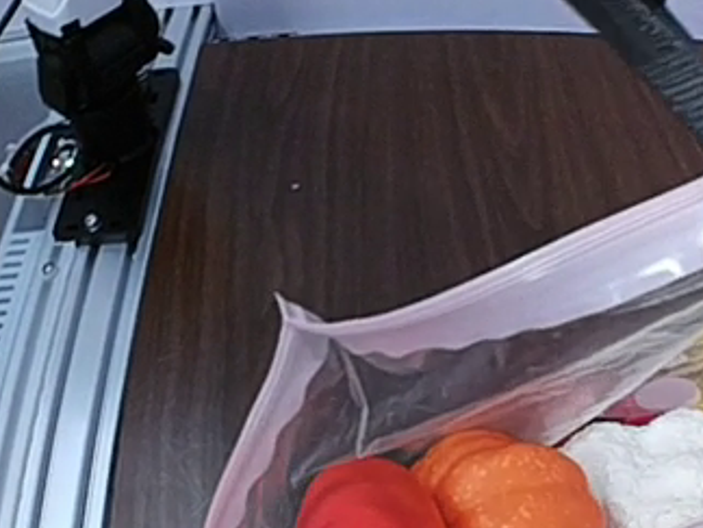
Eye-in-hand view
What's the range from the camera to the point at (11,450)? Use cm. Approx. 41.9 cm.
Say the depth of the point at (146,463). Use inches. Approx. 16.3 in.
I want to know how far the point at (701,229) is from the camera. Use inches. Approx. 4.6 in.
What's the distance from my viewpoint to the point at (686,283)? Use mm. Approx. 120 mm.
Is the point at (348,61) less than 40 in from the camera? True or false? True.
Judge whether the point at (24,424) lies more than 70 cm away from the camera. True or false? False.
